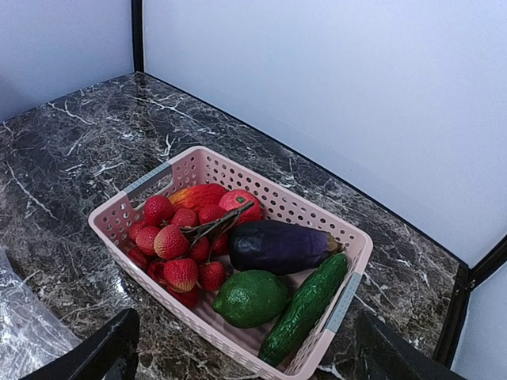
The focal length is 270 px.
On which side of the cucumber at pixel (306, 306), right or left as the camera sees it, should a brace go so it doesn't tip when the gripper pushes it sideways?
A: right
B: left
A
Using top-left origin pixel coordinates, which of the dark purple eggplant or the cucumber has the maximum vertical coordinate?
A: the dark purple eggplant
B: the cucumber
B
